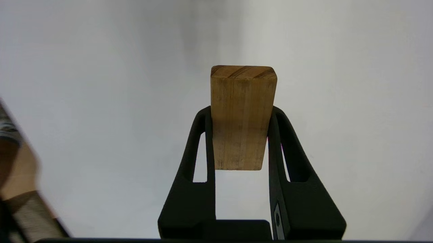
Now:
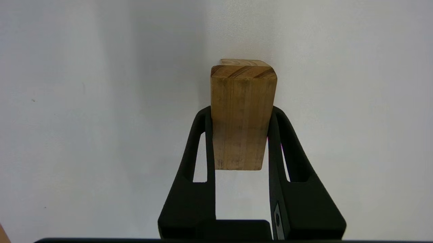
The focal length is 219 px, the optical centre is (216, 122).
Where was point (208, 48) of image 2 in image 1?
out of view
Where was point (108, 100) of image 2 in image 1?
out of view
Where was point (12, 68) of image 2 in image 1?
out of view
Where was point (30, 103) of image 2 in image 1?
out of view
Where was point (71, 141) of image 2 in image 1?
[67, 36]
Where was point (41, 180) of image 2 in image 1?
[45, 80]
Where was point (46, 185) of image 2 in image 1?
[51, 85]
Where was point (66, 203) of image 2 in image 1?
[72, 104]
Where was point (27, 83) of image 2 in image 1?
out of view
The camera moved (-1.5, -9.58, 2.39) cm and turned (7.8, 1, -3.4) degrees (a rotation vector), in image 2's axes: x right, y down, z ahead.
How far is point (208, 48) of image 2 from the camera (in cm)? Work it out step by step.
Match in image 1: out of view, so can't triangulate
Estimated depth ≈ 20.7 cm
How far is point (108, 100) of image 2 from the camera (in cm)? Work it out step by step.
Match in image 1: out of view, so can't triangulate
Estimated depth ≈ 22.1 cm
